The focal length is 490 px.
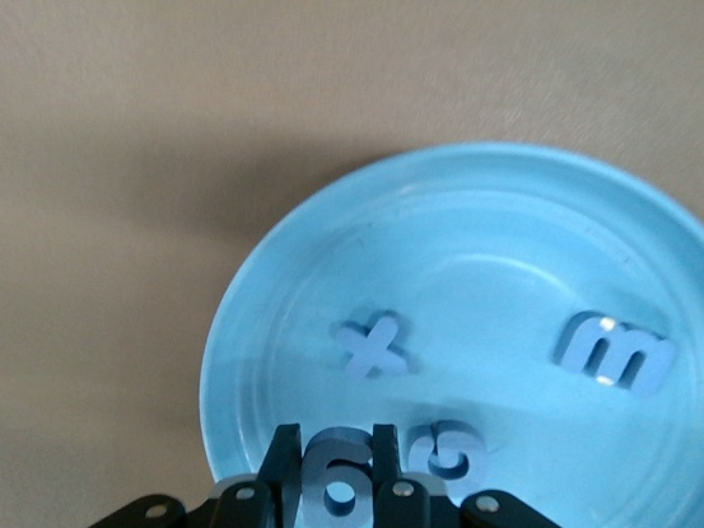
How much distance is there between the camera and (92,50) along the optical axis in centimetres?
18.3

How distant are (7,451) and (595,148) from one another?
11.02 inches

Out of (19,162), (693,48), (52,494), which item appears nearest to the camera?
(693,48)

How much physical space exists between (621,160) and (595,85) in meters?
0.027

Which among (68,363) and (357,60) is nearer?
(357,60)

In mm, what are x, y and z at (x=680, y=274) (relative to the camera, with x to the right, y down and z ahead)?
(109, 3, 159)

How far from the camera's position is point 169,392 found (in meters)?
0.210

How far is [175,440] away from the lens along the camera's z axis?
21.5 cm

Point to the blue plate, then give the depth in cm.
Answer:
[670,246], 15.5 cm

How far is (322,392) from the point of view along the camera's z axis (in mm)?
195

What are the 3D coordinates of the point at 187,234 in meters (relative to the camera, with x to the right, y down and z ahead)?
(-0.064, -0.011, 0.194)

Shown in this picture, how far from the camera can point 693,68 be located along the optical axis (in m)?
0.158

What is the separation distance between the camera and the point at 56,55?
0.185 metres

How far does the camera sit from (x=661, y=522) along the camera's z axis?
0.179 metres

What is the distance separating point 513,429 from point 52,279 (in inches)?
7.73

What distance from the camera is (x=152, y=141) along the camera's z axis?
0.188m

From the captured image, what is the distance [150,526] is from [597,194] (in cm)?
15.3

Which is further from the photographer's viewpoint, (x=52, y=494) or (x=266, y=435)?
(x=52, y=494)
